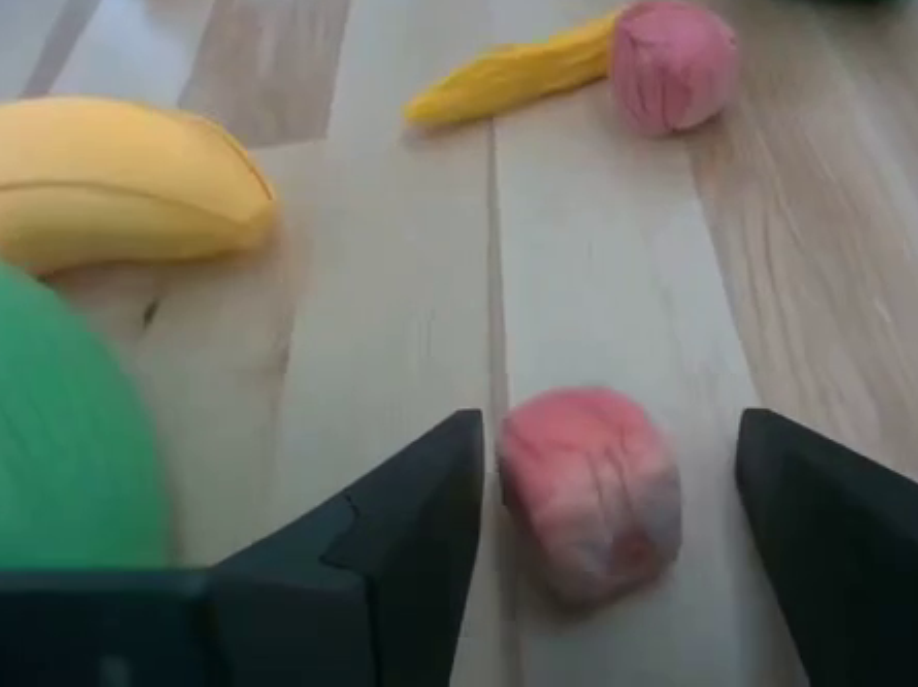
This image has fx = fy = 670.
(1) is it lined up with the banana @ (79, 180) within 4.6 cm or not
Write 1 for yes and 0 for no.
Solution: 0
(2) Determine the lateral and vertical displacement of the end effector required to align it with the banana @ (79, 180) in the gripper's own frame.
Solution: Left by 10.4 cm, then up by 3.5 cm
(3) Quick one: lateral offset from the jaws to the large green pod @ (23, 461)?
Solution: Left by 8.0 cm
